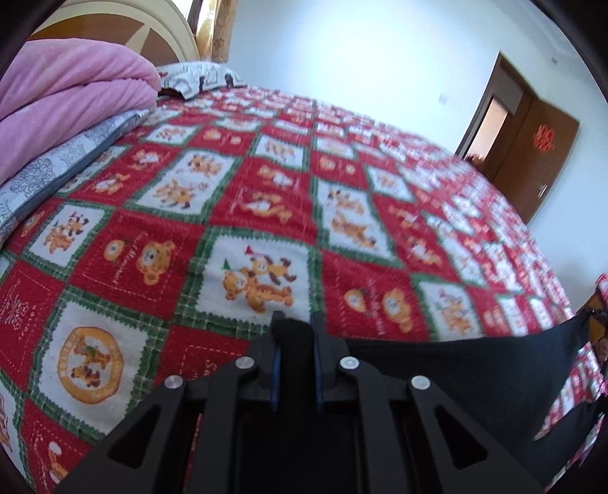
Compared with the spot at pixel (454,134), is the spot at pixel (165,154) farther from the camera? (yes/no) No.
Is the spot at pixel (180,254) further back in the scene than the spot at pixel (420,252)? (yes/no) No.
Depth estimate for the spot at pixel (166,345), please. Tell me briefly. Roughly 11.4 cm from the viewpoint.
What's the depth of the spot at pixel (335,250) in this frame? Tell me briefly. Roughly 20.9 cm from the viewpoint.
